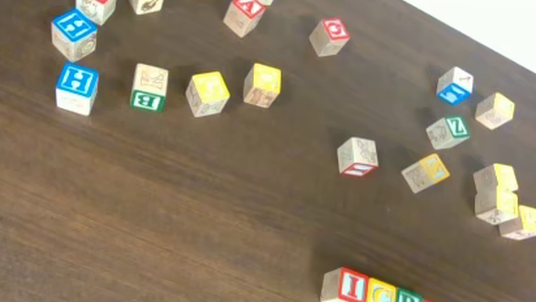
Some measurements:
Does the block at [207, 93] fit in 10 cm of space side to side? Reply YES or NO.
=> YES
